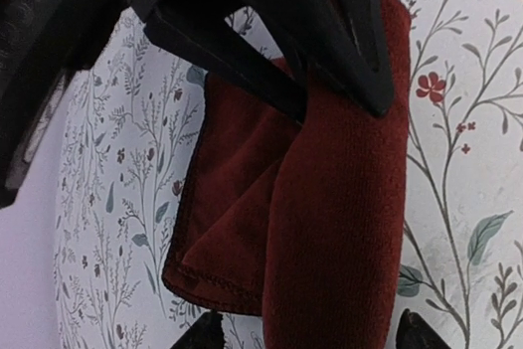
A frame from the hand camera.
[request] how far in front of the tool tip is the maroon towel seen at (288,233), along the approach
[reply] 3 centimeters from the fingertips.
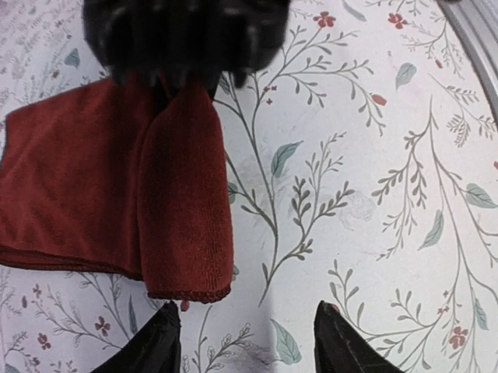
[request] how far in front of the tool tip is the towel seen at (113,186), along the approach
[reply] 8 centimeters from the fingertips.
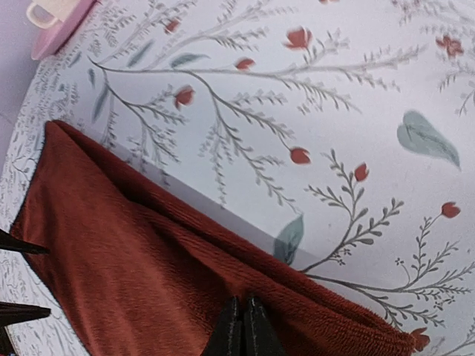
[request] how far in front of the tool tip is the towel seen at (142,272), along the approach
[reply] 3 centimeters from the fingertips.
